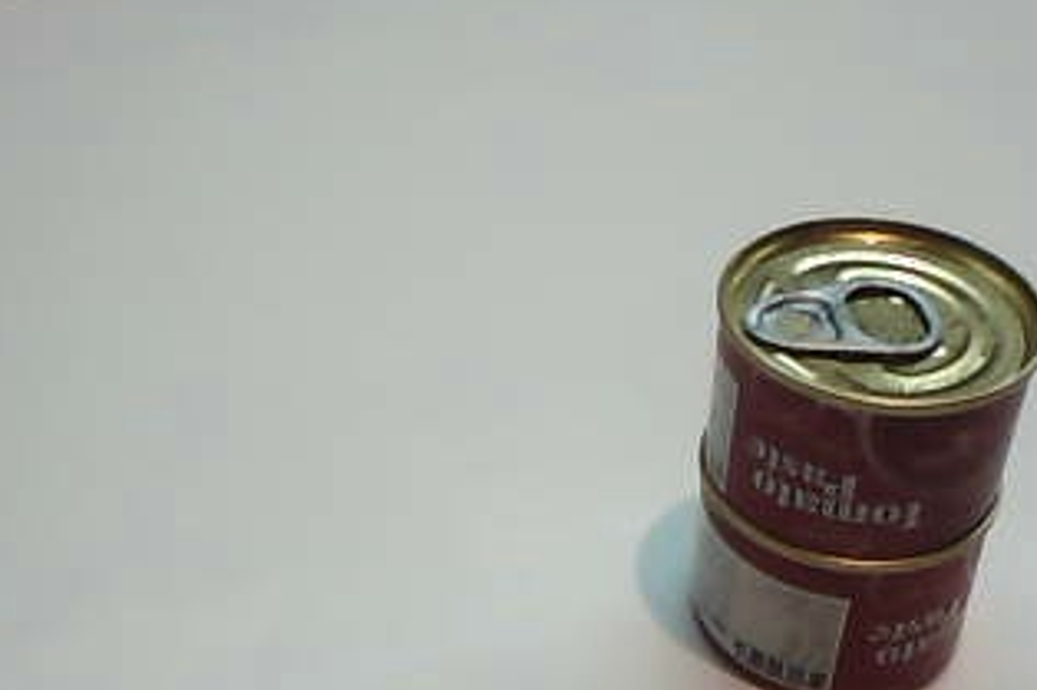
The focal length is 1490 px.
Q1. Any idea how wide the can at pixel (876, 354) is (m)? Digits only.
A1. 0.049

